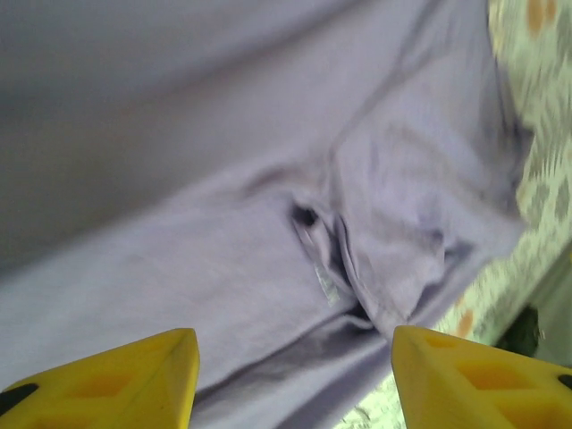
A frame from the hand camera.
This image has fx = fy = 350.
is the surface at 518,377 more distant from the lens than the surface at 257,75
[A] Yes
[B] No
B

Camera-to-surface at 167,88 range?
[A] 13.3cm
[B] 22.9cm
A

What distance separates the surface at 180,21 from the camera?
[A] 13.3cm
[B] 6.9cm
A

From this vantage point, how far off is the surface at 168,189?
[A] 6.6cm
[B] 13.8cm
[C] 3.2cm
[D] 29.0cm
B

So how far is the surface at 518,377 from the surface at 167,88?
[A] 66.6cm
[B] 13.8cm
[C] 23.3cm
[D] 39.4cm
B

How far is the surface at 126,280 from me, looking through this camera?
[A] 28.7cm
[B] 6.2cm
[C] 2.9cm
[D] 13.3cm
D

